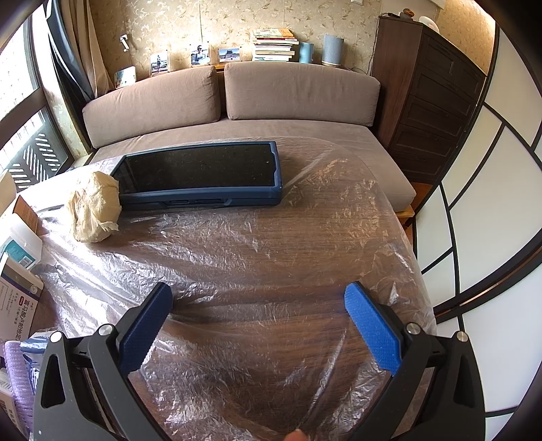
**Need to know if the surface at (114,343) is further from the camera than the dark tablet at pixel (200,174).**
No

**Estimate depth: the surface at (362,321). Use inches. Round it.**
Approximately 3 inches

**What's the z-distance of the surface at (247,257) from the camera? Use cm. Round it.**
Approximately 12 centimeters

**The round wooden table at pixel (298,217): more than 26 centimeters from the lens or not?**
No

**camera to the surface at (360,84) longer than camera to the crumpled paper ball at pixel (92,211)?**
Yes

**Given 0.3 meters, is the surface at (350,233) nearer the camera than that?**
Yes

